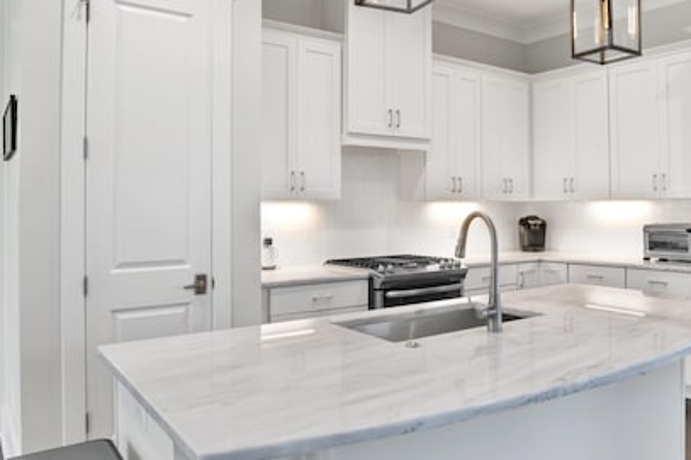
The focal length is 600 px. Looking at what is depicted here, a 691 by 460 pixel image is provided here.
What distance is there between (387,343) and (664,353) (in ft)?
2.59

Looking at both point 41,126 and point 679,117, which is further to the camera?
point 679,117

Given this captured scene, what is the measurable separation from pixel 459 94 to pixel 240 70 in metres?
2.05

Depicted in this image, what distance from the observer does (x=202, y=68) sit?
303 cm

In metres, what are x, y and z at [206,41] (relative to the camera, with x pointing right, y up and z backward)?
(-0.70, 0.95, -3.04)

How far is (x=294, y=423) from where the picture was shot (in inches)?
46.8

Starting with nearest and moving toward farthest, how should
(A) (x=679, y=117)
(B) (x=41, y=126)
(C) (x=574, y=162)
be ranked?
1. (B) (x=41, y=126)
2. (A) (x=679, y=117)
3. (C) (x=574, y=162)

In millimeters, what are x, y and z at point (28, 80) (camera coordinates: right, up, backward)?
(-1357, 645, -2651)

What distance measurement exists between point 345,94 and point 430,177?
3.15 ft

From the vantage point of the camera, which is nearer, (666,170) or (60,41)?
(60,41)

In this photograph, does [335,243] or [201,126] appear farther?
[335,243]

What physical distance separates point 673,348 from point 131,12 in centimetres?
265

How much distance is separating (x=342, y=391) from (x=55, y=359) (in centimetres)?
186

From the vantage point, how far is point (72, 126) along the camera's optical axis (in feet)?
8.95

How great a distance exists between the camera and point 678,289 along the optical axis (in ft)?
12.7

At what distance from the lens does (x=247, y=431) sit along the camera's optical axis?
1150 millimetres

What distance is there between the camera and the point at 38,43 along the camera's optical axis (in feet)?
8.72

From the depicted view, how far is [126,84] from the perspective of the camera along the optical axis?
2850mm

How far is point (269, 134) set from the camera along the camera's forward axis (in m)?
3.68

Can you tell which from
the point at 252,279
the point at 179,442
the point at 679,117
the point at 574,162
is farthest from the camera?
the point at 574,162

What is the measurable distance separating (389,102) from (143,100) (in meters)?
1.76

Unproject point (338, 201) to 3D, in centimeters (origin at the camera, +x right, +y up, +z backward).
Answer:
(-4, 21, -436)

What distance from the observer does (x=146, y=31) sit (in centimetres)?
289
